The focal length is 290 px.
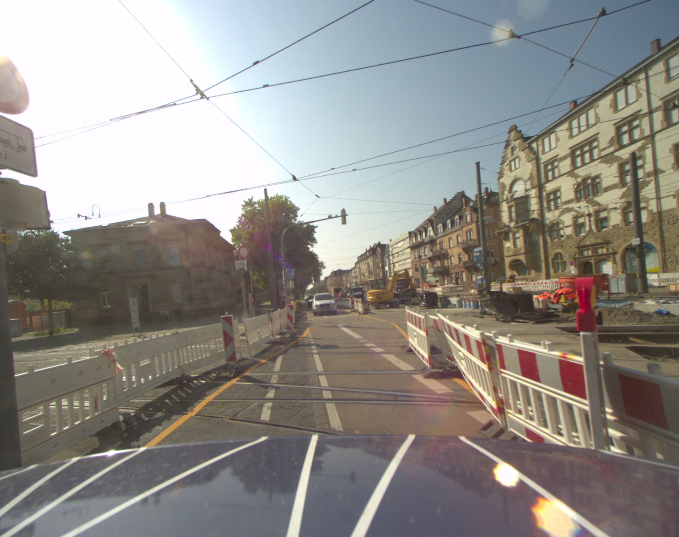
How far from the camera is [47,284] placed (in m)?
19.7

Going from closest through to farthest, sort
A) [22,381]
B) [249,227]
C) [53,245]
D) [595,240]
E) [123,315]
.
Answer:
1. [22,381]
2. [53,245]
3. [123,315]
4. [595,240]
5. [249,227]

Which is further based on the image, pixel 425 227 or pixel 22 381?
pixel 425 227

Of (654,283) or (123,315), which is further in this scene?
(123,315)

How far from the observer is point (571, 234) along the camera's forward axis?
3431 centimetres

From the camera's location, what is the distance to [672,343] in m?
8.39

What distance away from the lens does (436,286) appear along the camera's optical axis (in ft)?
197

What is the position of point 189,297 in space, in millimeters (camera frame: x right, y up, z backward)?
(-15658, -3033, -28159)

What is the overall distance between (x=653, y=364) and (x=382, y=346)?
6.08 metres

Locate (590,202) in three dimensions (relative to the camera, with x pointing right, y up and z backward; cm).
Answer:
(2539, 658, -3238)

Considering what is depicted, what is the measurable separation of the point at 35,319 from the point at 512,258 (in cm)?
5597

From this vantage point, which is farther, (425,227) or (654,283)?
(425,227)

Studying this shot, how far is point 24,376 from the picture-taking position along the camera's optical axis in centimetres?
756

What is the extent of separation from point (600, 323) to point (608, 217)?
28.0 meters

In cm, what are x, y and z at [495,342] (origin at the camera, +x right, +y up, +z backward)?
(467, -229, -899)

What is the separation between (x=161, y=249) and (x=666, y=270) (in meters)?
45.5

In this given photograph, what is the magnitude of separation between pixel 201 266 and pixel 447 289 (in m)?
40.4

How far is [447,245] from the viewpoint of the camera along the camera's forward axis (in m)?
60.4

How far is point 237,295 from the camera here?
4302 cm

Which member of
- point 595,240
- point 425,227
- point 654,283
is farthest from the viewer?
point 425,227

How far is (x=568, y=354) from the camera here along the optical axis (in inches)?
285

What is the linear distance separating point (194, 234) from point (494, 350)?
29106 millimetres

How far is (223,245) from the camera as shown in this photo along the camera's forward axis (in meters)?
38.0
